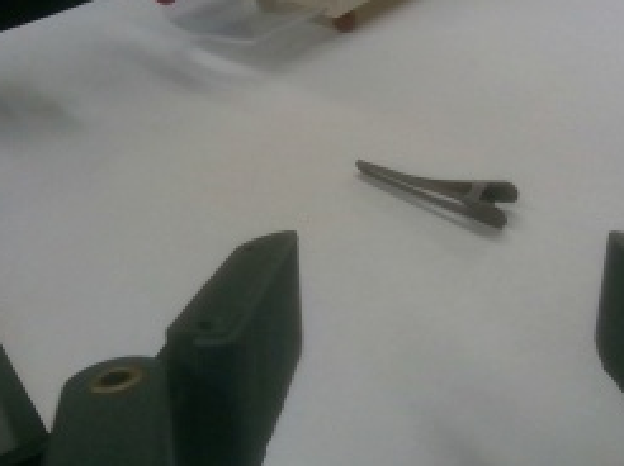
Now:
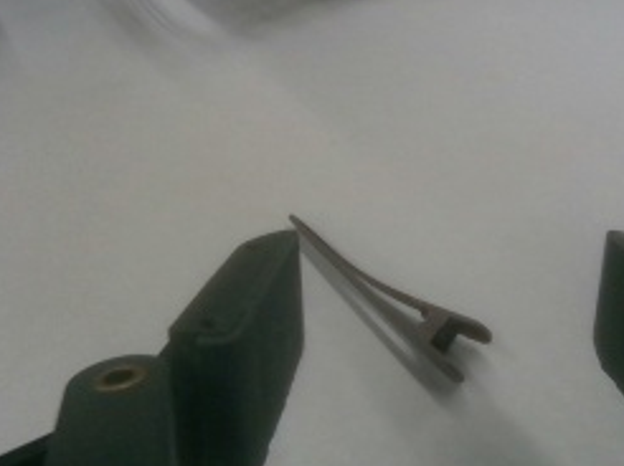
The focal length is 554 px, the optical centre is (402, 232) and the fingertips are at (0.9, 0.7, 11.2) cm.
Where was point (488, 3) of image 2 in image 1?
[459, 22]
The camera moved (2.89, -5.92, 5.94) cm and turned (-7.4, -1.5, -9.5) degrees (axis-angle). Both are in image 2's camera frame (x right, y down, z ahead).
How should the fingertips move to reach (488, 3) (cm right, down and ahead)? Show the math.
Same point in image 1: (459, 22)
Lens distortion: small
With the camera's turn undone = (459, 22) rotated by (7.4, 1.5, 9.5) degrees = (520, -51)
Parallax in y = -51 − 3 = -54 px
Pixels from centre = -51 − 232 = -283 px
Depth = (focal length × move down − pixels from centre × move ahead) ÷ parallax = (554 × (-5.92) − (-283) × 5.94) ÷ (-54) = (-3279.68 − (-1681.02)) ÷ (-54) = -1598.66 ÷ (-54) = 29.6 cm
Right of the camera = (x − centre x) × depth ÷ focal length = (488 − 402) × 29.6 ÷ 554 = 4.6 cm
Down from the camera = (y − centre y) × depth ÷ focal length = (3 − 232) × 29.6 ÷ 554 = -12.2 cm
Offset = (right, down, depth) − fingertips = (4.6, -12.2, 29.6) − (0.9, 0.7, 11.2) = (3.7, -12.9, 18.4) cm
Would closing now pinch that exact spot? no
